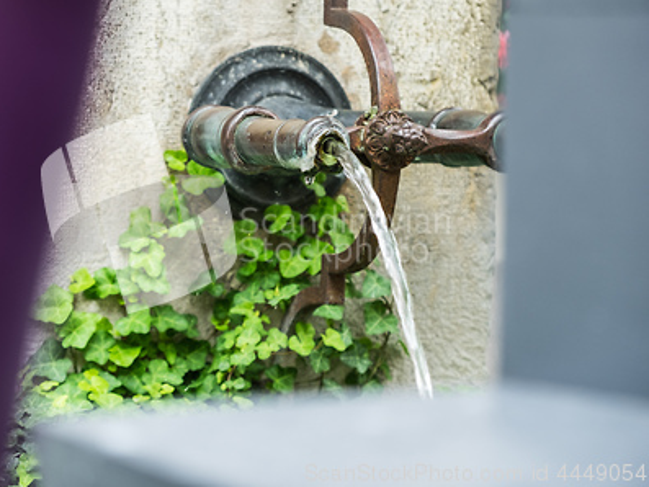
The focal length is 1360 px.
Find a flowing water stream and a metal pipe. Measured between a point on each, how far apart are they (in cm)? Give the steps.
Flowing water stream: pixel (391, 263), depth ≈ 128.5 cm
Metal pipe: pixel (416, 116), depth ≈ 133.6 cm
Gap across the image ≈ 14.5 cm
Depth gap = 133.6 - 128.5 = 5.1 cm
Straight-line distance = √(gap across the image² + depth gap²) = √(14.5² + 5.1²) = 15.4 cm
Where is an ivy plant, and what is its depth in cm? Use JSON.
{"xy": [179, 340], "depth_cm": 142.0}
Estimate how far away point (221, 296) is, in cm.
144.1
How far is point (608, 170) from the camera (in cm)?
62.4
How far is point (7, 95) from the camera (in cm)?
118.0
